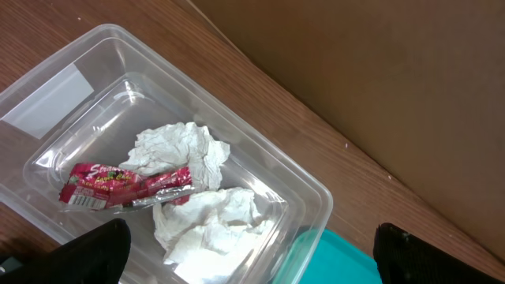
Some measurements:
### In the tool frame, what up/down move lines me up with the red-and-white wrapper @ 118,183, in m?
Down 0.099m

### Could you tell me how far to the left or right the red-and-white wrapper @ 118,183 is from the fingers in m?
Left 0.156m

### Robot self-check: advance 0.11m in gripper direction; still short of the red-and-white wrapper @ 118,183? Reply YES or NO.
YES

